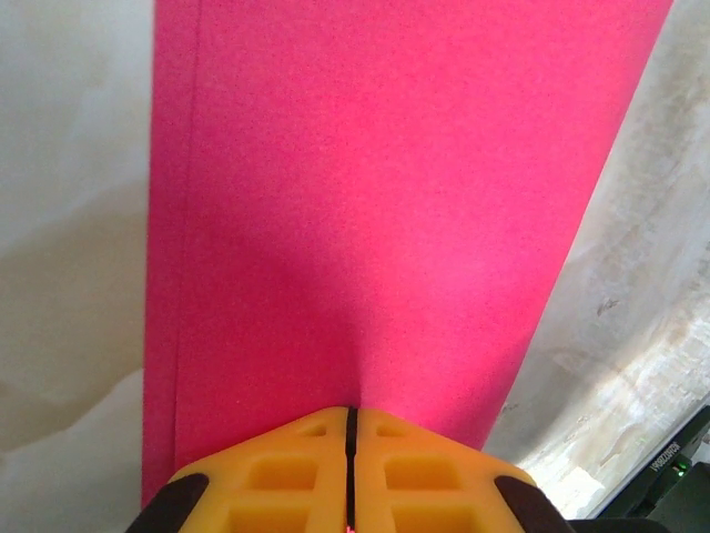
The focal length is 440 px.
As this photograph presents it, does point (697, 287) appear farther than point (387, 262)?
Yes

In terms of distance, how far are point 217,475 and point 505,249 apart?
0.247 ft

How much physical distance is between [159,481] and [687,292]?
9.44 inches

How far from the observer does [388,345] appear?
9.2 centimetres

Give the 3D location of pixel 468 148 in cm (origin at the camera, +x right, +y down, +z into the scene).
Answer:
(2.2, -2.3, 8.1)

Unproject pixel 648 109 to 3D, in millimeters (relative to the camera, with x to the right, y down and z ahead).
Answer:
(79, -42, 113)

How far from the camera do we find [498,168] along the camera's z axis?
0.287 feet

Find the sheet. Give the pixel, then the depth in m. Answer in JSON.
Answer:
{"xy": [366, 200], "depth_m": 0.073}

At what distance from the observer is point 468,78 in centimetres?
7.4

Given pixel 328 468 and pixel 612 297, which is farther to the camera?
pixel 612 297

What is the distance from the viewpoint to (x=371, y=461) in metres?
0.068

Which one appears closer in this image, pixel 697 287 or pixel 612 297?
pixel 612 297

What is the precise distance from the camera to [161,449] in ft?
0.229

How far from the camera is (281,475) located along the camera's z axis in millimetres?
72

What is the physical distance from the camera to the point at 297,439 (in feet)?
0.246

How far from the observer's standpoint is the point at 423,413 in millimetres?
111

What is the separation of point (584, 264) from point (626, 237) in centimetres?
2.3
